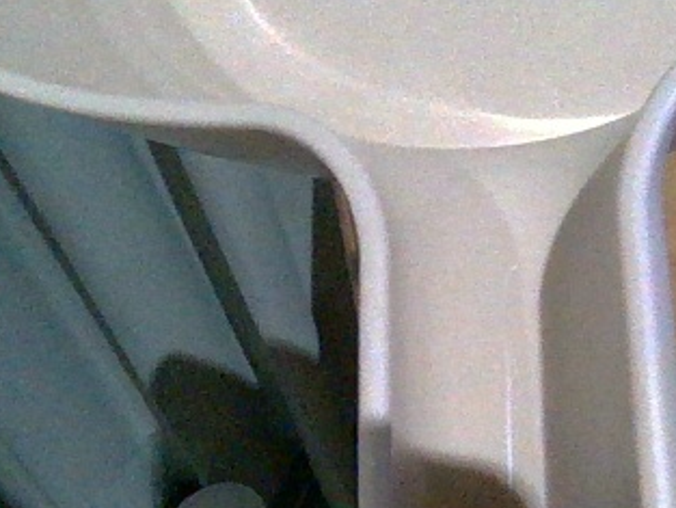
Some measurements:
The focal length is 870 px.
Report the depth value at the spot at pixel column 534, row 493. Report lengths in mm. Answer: 89 mm
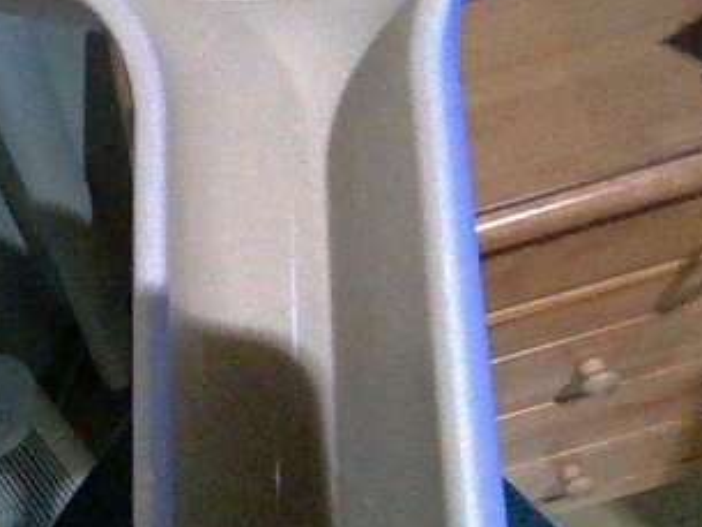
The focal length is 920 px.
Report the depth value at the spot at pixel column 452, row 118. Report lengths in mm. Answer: 76 mm
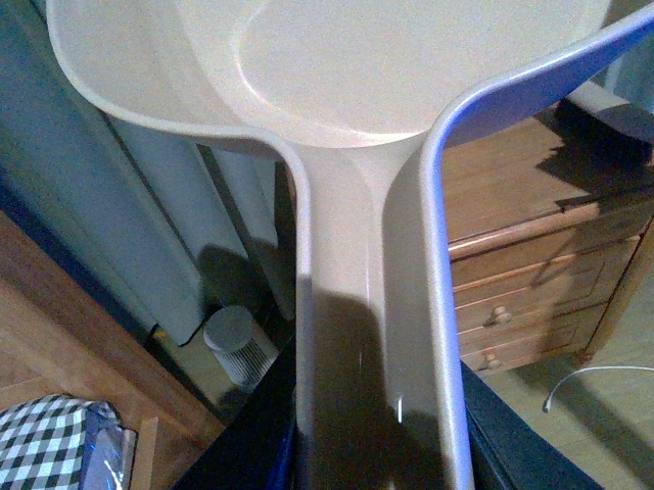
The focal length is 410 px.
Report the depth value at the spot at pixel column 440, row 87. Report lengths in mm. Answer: 160 mm
